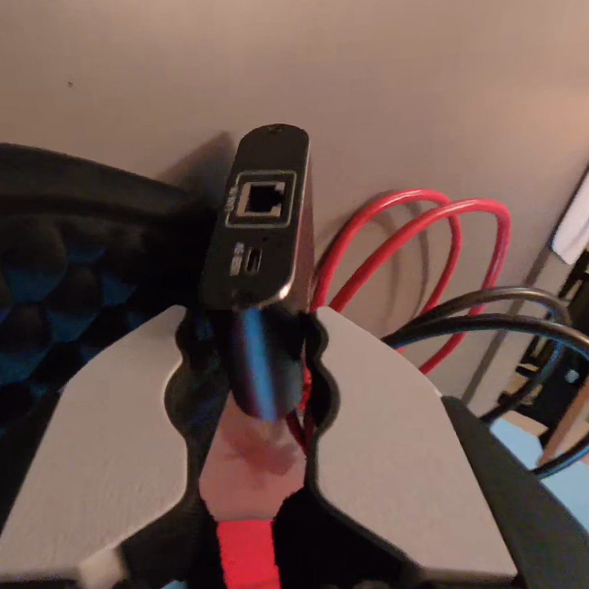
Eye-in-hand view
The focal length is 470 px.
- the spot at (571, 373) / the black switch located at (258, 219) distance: 70 inches.
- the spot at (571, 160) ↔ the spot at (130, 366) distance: 18 inches.
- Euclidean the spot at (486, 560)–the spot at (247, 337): 3 inches.
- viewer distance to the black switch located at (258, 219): 5 inches.
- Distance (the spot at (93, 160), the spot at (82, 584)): 4 inches.
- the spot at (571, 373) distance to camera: 64 inches.
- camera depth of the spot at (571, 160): 18 inches.
